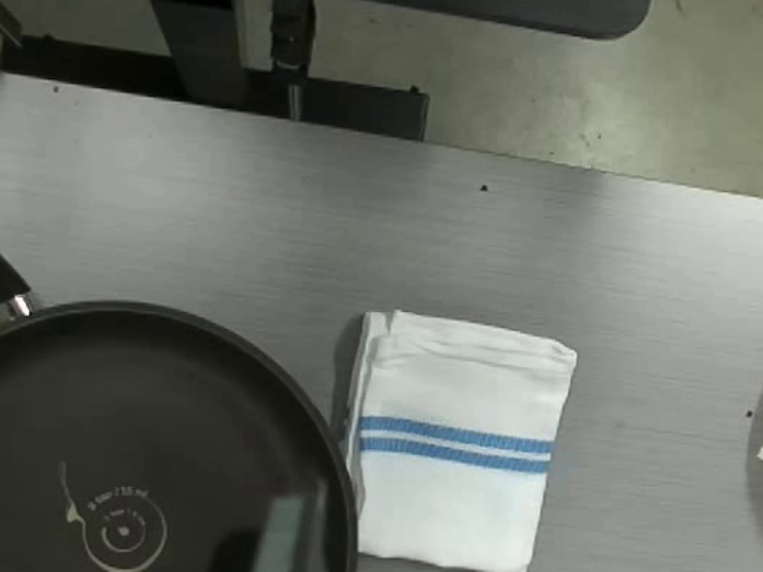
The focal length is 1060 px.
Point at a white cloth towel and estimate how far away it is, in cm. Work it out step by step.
Pixel: (458, 382)
Edges: (430, 563), (472, 324)
Span in pixels = sqrt((472 - 430)^2 + (563 - 324)^2) = 243 px
Physical span: about 16.5 cm
Distance from the camera = focal length * physical span / span in pixels = 1060 * 16.5 / 243 = 72.0 cm
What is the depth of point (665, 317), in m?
0.75
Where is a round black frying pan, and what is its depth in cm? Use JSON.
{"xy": [98, 442], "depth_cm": 69.5}
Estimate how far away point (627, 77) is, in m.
1.59
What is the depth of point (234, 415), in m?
0.70
